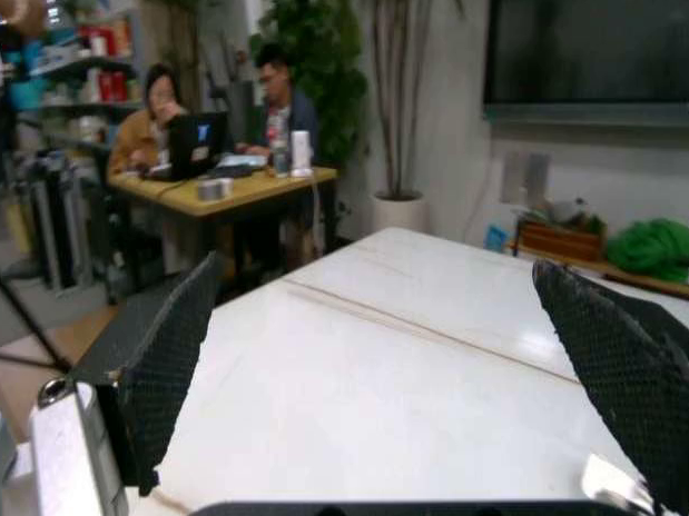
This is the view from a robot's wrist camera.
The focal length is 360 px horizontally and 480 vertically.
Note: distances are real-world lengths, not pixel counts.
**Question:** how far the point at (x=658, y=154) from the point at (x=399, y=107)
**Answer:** Straight-line distance, the point at (x=658, y=154) to the point at (x=399, y=107): 4.6 feet.

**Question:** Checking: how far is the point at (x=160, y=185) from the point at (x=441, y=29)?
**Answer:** The segment joining the point at (x=160, y=185) and the point at (x=441, y=29) has a length of 6.1 feet.

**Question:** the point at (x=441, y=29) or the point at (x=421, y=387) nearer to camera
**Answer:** Measured from the camera, the closer of the point at (x=441, y=29) and the point at (x=421, y=387) is the point at (x=421, y=387).

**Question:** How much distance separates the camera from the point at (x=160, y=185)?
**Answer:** Looking through the camera, the point at (x=160, y=185) is about 5.5 feet away.

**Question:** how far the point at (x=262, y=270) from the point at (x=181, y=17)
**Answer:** Measured in 3D, the distance from the point at (x=262, y=270) to the point at (x=181, y=17) is 7.3 feet.

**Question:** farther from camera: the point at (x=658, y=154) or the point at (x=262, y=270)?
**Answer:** Of the point at (x=658, y=154) and the point at (x=262, y=270), the more distant from the viewpoint is the point at (x=262, y=270).

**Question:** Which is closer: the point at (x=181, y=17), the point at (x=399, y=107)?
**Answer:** Between the point at (x=181, y=17) and the point at (x=399, y=107), the lens is nearest to the point at (x=399, y=107).

